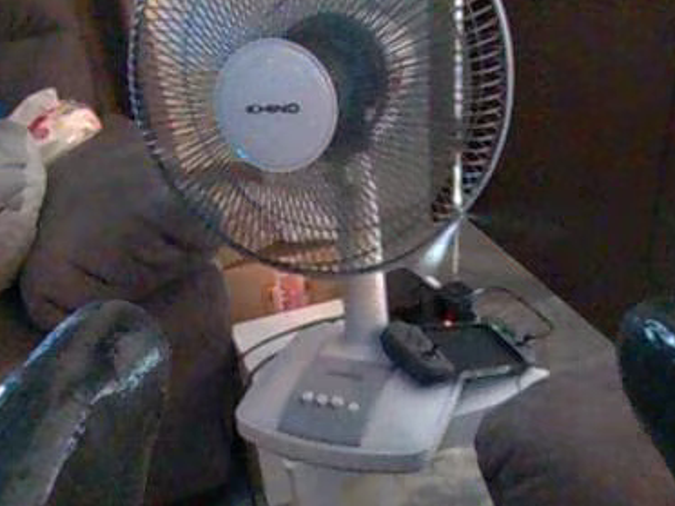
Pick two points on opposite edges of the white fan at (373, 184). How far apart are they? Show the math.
Physical size ≈ 30.0 cm
Edges: (169, 184), (485, 184)
Apparent size = 485 - 169 = 316 px
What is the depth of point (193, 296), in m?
0.982
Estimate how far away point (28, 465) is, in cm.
6.5
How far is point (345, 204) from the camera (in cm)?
68.9
